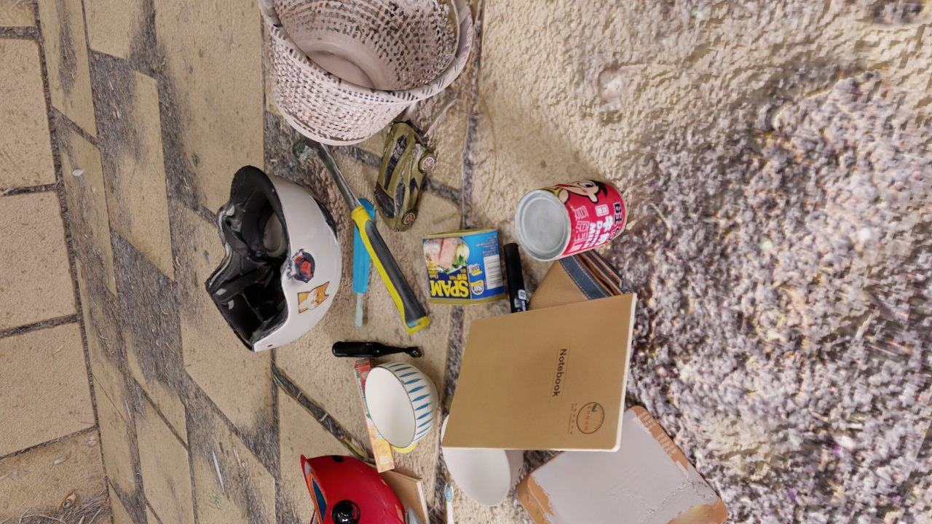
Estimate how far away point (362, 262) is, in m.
0.973
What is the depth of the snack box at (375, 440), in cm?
99.6
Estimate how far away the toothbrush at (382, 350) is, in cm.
99.6
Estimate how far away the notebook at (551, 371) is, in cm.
64.6
